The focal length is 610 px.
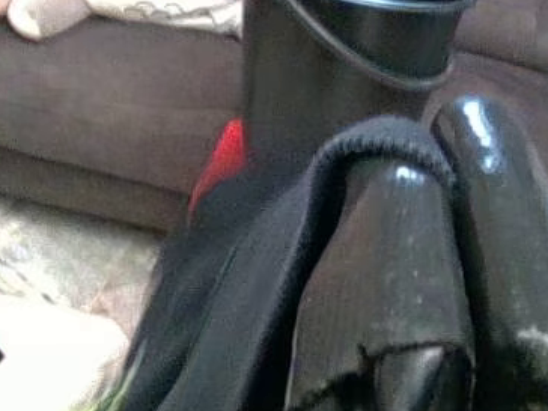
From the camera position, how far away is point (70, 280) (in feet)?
4.050

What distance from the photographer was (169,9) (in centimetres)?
112.0

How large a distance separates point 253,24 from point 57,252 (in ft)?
2.570

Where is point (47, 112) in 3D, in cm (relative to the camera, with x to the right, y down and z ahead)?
(-38.8, -16.2, 109.6)

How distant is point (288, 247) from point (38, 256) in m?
1.294

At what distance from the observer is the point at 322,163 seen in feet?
0.253

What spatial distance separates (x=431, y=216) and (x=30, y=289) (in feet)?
4.080

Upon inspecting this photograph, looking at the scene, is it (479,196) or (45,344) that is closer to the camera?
(479,196)

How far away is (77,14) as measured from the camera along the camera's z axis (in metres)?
1.105

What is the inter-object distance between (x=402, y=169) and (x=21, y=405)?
3.501ft

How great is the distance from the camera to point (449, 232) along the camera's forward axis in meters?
0.064

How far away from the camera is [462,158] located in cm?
7.6

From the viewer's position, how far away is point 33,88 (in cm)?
108.1

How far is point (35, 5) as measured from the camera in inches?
41.67

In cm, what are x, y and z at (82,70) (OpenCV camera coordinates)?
(-32.4, -23.2, 107.1)

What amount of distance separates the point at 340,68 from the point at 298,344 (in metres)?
0.628

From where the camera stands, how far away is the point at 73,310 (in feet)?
3.851

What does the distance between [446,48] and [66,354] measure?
806 millimetres

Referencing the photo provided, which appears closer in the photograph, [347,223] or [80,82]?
[347,223]

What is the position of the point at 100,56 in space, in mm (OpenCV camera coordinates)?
(-297, -258, 1080)

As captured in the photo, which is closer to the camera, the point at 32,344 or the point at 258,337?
the point at 258,337
